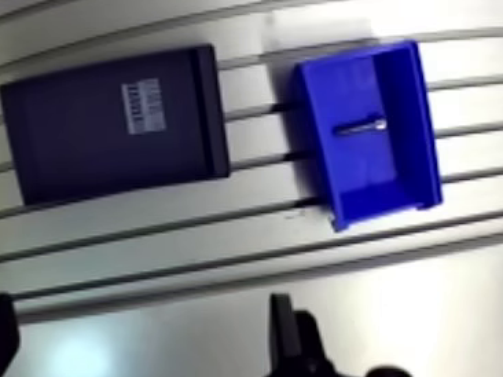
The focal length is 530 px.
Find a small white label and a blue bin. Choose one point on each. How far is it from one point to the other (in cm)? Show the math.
Small white label: pixel (144, 113), depth ≈ 48.8 cm
Blue bin: pixel (362, 84), depth ≈ 48.2 cm
Offset in the image plane ≈ 21.0 cm
Depth offset = 48.8 − 48.2 = 0.6 cm
Straight-line distance = √(offset in the image plane² + depth offset²) = √(21.0² + 0.6²) = 21.0 cm
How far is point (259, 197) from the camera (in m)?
0.528
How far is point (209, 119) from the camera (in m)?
0.469
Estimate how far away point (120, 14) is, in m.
0.455
